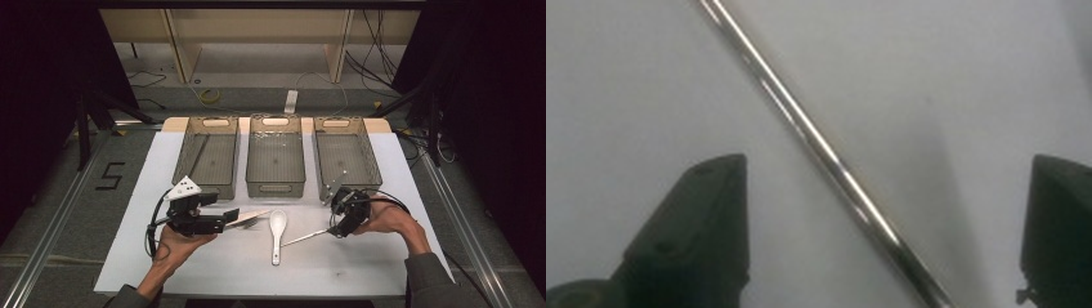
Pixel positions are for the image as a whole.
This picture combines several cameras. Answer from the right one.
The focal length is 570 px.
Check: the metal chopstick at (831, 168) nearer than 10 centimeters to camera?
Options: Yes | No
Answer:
No
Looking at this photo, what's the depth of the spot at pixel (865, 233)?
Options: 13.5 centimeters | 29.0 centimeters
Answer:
13.5 centimeters
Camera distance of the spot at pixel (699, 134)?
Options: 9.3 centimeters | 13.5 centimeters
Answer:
13.5 centimeters
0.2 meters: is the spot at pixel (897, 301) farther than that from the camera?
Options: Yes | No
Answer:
No
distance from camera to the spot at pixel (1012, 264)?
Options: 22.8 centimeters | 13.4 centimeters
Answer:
13.4 centimeters
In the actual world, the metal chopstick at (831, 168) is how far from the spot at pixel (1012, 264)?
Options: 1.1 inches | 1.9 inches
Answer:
1.9 inches
